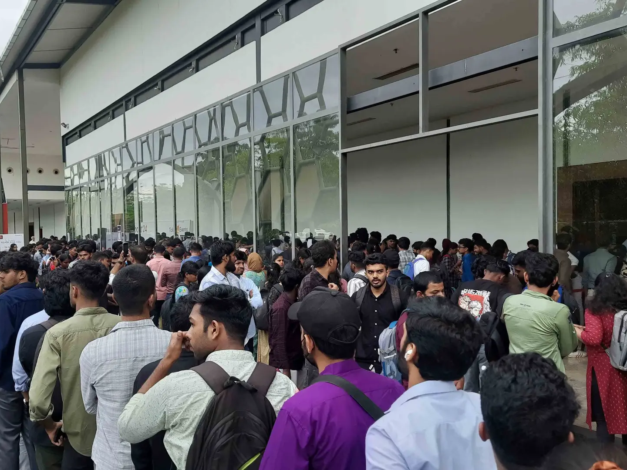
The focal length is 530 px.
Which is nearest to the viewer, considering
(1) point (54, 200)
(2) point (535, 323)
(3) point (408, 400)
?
(3) point (408, 400)

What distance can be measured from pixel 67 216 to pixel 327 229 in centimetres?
1904

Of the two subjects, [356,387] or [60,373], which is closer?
[356,387]

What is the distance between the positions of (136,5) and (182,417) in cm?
1564

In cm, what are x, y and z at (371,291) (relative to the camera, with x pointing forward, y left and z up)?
(500, -54, -53)

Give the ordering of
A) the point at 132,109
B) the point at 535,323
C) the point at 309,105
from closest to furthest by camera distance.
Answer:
the point at 535,323 → the point at 309,105 → the point at 132,109

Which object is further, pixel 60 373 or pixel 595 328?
pixel 595 328

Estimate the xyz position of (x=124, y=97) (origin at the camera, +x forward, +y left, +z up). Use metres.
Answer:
(16.39, 5.91, 4.31)

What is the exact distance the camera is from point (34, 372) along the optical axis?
3066 mm

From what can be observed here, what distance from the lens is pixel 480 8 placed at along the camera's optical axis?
745 centimetres

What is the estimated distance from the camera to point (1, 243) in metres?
16.8

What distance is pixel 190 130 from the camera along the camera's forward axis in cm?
1282

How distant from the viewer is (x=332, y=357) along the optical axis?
6.62 ft

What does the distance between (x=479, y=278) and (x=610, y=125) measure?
1856mm

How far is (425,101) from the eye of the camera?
22.6 feet

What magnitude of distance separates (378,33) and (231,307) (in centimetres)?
620

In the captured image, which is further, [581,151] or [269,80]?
[269,80]

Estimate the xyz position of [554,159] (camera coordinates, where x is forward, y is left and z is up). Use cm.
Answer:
(543, -241, 76)

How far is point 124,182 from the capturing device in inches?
659

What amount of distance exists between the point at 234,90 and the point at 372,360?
25.3ft

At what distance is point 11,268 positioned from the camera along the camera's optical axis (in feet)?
13.7

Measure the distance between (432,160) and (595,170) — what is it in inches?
378

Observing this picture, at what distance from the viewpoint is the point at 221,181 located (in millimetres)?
11697
